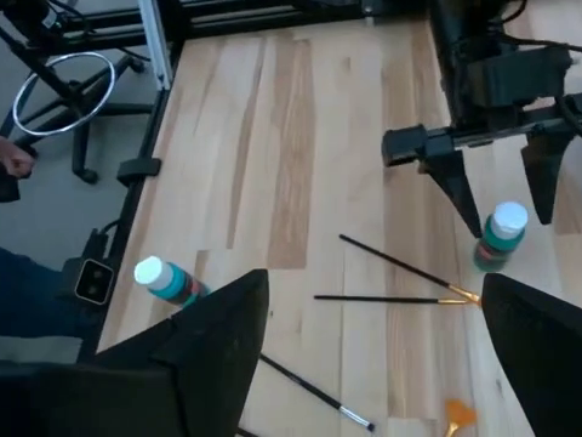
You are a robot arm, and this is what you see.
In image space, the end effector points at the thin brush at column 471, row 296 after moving down.
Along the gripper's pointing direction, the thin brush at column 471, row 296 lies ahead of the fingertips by 24.9 cm.
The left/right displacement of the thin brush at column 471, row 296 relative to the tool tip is 12.0 cm to the right.
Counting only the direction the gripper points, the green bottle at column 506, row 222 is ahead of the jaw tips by 20.5 cm.
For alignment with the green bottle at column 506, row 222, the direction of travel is right.
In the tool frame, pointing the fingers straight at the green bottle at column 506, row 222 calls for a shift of 12.4 cm to the right and 5.8 cm down.
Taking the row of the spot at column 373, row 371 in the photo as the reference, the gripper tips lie above it.
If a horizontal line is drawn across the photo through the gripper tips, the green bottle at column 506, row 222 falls above it.
